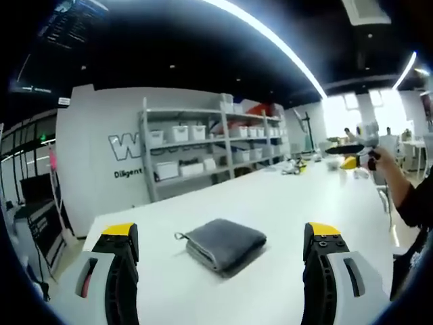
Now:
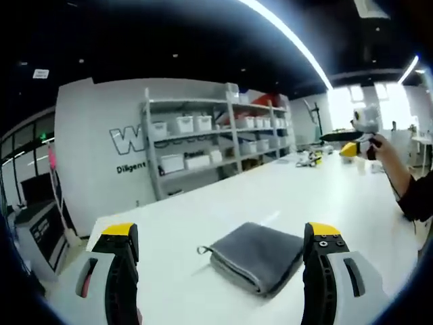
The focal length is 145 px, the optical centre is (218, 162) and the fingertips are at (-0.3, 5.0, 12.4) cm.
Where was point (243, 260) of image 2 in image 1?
[209, 244]
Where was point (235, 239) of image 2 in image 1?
[206, 228]
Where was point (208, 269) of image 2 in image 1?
[185, 254]
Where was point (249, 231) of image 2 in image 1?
[219, 223]
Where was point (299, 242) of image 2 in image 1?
[256, 233]
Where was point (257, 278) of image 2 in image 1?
[214, 257]
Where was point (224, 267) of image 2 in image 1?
[195, 250]
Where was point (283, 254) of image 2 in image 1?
[241, 241]
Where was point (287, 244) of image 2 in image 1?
[245, 234]
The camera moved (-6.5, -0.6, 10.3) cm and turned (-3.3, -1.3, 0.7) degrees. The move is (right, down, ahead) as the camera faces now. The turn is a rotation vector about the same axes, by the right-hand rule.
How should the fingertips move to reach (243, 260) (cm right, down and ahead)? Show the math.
In image 1: (209, 244)
Lens distortion: too large to triangulate
Estimated depth ≈ 24.1 cm
Right of the camera ≈ 5.0 cm
Down from the camera ≈ 19.8 cm
Offset = (right, down, depth) - fingertips = (5.0, 19.8, 24.1) - (-0.3, 5.0, 12.4) = (5.3, 14.8, 11.7) cm
Is that point where the fingertips would close? no
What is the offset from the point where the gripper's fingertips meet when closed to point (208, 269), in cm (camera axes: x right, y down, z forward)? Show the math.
In image 1: (185, 254)
Lens distortion: too large to triangulate
Estimated depth ≈ 28.1 cm
Right of the camera ≈ -2.5 cm
Down from the camera ≈ 26.1 cm
Offset = (right, down, depth) - fingertips = (-2.5, 26.1, 28.1) - (-0.3, 5.0, 12.4) = (-2.2, 21.1, 15.7) cm
Is that point where the fingertips would close? no
